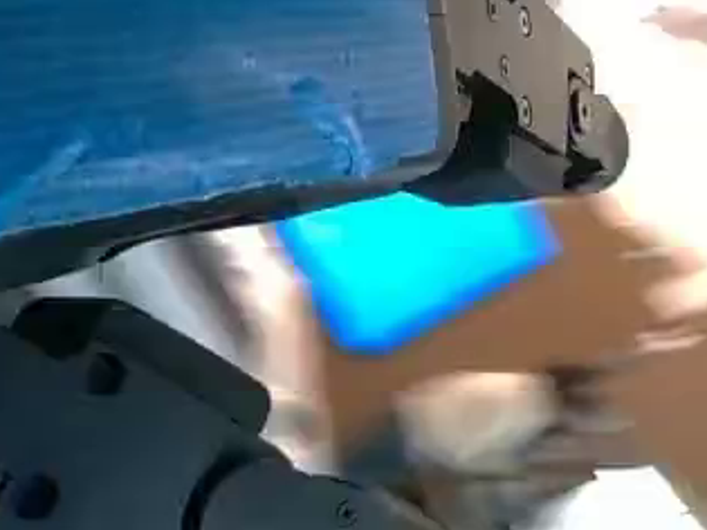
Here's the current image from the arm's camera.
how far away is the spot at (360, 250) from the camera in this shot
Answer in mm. ~1315 millimetres
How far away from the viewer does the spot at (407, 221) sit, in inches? ~51.7 inches
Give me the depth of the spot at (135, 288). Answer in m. ~1.086 metres
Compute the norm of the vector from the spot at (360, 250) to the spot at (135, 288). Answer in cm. ~35.7 centimetres
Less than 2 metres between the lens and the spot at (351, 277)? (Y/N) Y
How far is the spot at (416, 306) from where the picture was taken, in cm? ~135.1 centimetres
